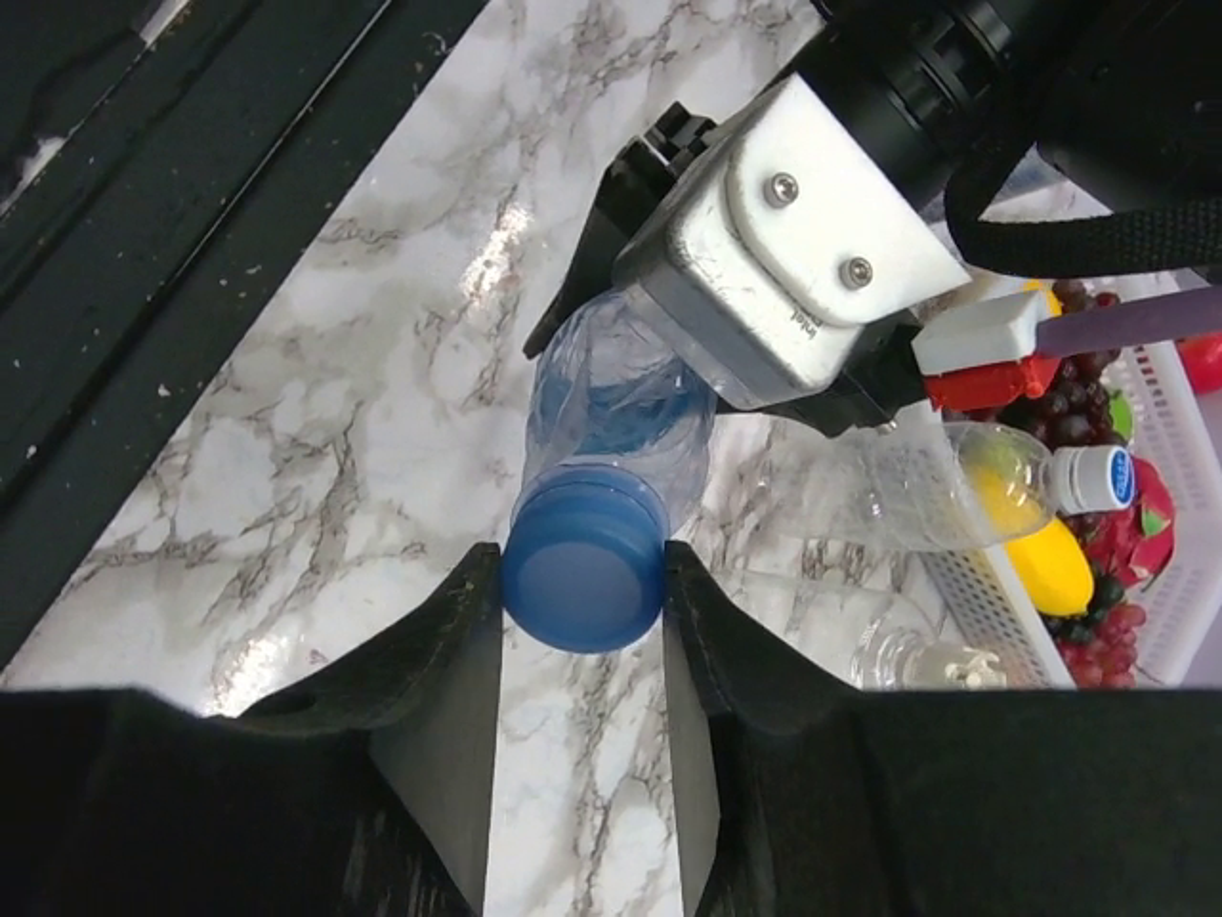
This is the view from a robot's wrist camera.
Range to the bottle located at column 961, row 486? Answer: Roughly 37.7 cm from the viewpoint.
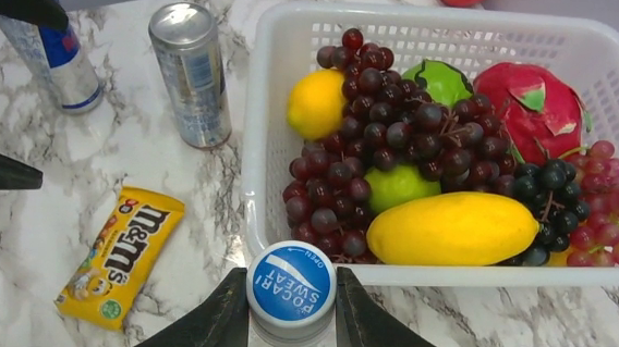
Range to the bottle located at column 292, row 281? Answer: Roughly 13.2 cm from the viewpoint.
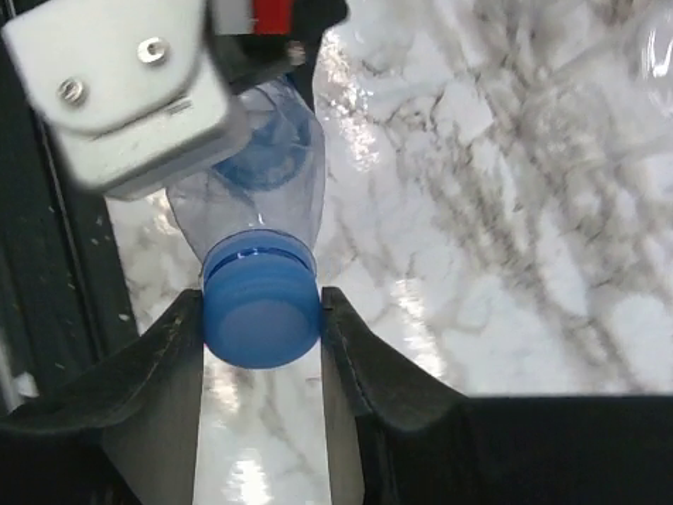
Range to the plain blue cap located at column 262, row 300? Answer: Roughly 13.4 cm from the viewpoint.
